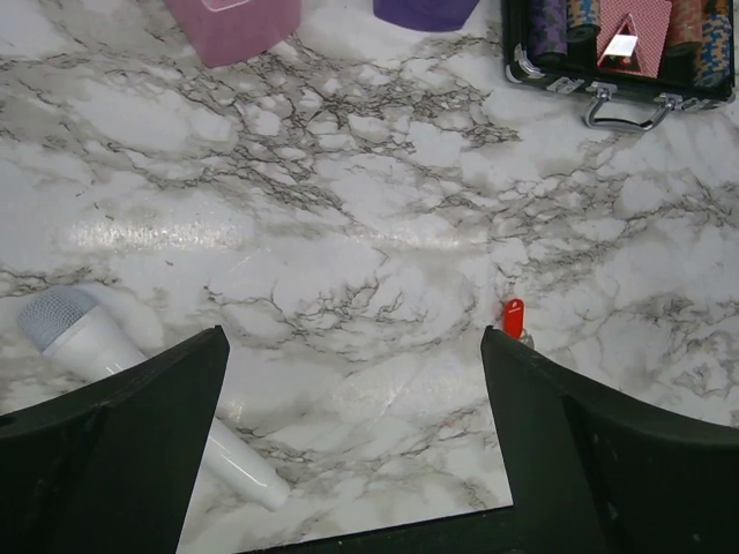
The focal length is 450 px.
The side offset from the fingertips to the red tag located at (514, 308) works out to 14.6 cm to the right.
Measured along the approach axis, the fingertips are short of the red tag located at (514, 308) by 18.4 cm.
